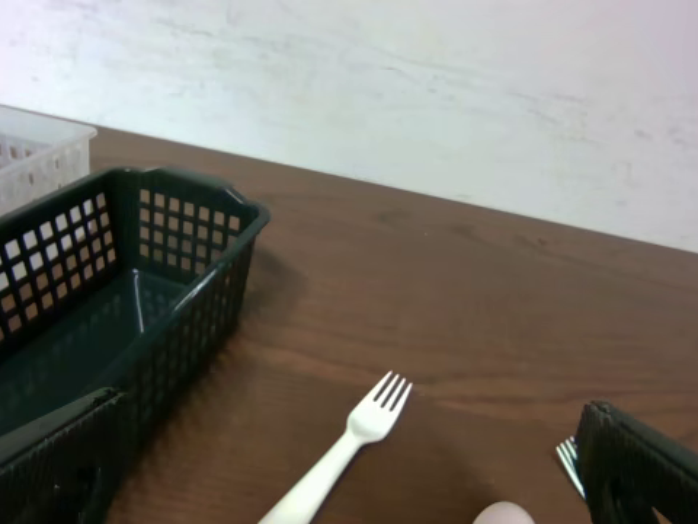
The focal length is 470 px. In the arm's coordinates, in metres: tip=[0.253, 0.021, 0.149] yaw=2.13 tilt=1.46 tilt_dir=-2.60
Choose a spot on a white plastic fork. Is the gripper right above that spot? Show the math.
White plastic fork: pixel (372, 417)
Where the gripper would land: below the picture
Error right in the picture ≈ 0.032 m
Error up in the picture ≈ 0.140 m
Picture right, in the arm's axes = (cos(yaw), sin(yaw)) = (cos(2.13), sin(2.13)) = (-0.531, 0.848)
Picture up, in the arm's axes = (-sin(yaw), cos(yaw)) = (-0.848, -0.531)
Move = error right · picture right + error up · picture up = 0.032 · (-0.531, 0.848) + 0.140 · (-0.848, -0.531) = (-0.136, -0.047) m
Target = tip + move = (0.253, 0.021) + (-0.136, -0.047) = (0.117, -0.026) m
Length of the move = √((-0.136)² + (-0.047)²) = 0.144 m
Lined up (within 0.02 m)? 0.144 ≥ 0.02, so no
